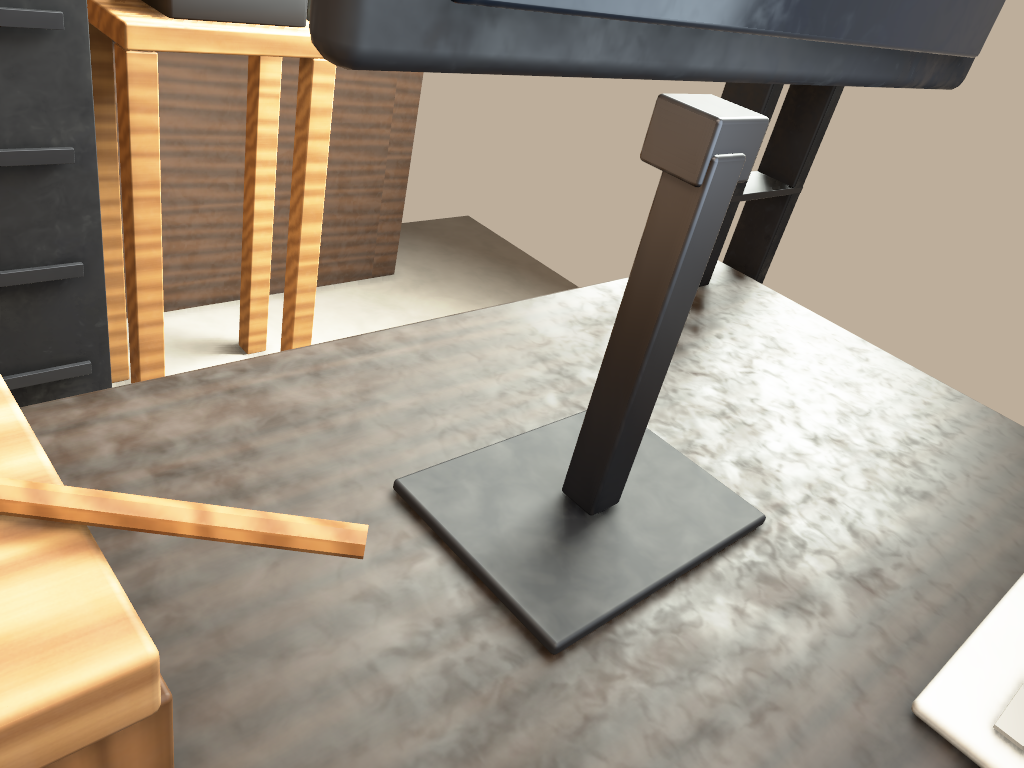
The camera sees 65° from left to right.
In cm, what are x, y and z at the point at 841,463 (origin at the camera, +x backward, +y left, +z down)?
(-110.8, -45.6, 11.0)

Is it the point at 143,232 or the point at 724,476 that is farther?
the point at 143,232

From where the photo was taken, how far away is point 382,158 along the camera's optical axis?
267.2 centimetres

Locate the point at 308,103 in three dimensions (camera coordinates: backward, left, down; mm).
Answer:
(-1789, 454, -626)

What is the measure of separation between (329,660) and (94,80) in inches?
60.25

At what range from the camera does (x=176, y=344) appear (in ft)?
7.580

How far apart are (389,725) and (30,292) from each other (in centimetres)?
116.3

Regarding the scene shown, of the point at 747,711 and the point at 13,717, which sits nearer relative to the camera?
the point at 13,717

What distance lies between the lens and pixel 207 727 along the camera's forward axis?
0.603 meters

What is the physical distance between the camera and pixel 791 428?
1160 millimetres

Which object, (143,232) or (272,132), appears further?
(272,132)

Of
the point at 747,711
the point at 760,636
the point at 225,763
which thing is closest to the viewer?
the point at 225,763

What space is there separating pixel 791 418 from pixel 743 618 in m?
0.449

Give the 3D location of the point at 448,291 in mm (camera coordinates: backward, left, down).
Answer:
(-2960, 235, -342)

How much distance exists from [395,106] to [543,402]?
71.94 inches

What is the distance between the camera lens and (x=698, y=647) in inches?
30.39

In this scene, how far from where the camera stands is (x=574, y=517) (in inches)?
34.28

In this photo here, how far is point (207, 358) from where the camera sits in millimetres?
2285

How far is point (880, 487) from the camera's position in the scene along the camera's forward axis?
1078 millimetres

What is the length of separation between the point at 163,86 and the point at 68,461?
1617 mm

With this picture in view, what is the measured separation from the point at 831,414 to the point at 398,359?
659 mm

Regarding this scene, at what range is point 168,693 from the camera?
20.18 inches

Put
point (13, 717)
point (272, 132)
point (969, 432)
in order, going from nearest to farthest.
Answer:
point (13, 717) < point (969, 432) < point (272, 132)
